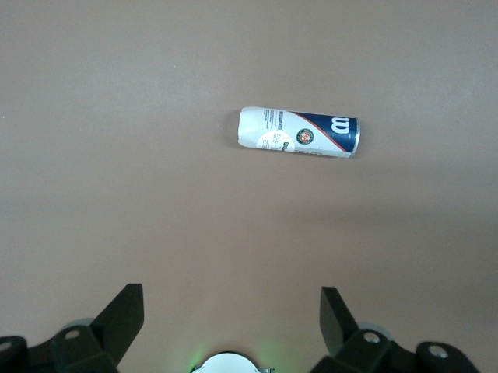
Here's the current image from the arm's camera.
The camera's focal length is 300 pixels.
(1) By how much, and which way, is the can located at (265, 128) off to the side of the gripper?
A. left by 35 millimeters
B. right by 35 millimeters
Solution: B. right by 35 millimeters
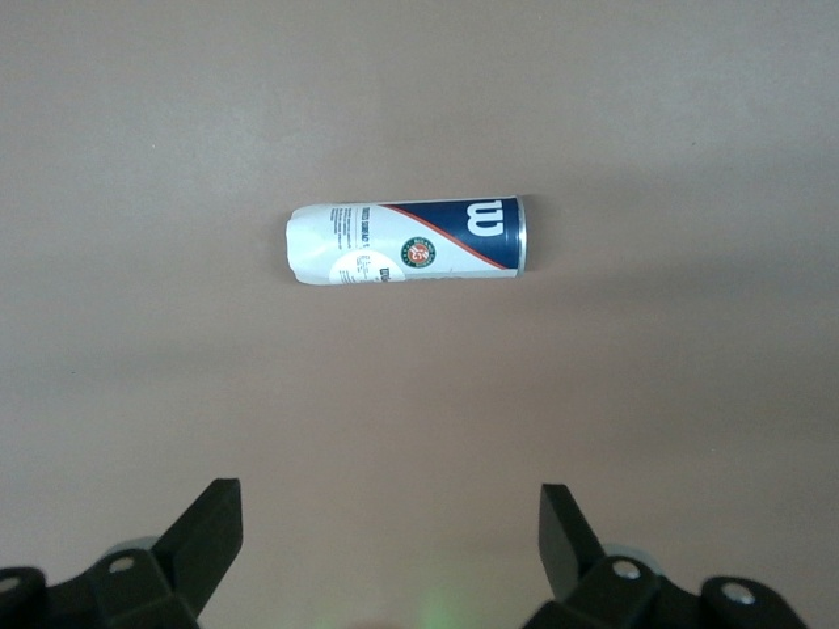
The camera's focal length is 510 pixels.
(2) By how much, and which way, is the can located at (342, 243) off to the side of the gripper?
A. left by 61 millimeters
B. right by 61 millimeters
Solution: A. left by 61 millimeters
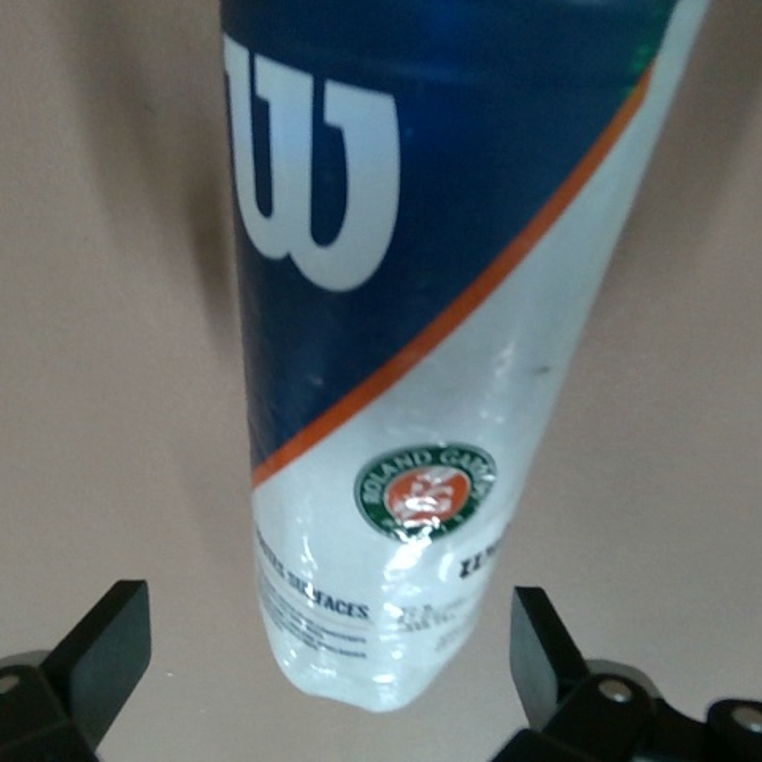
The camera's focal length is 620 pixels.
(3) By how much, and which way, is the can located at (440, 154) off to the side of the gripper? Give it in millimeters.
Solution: Right by 19 millimeters
